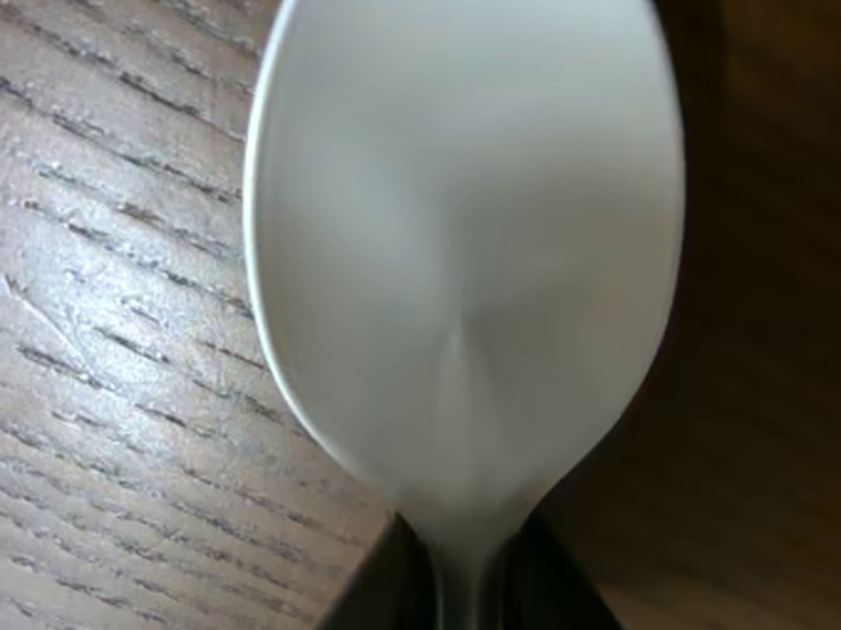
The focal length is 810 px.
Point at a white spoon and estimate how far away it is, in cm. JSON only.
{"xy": [465, 150], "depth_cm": 7.6}
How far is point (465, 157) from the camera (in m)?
0.076
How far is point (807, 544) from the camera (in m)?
0.095
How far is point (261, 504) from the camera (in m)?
0.094
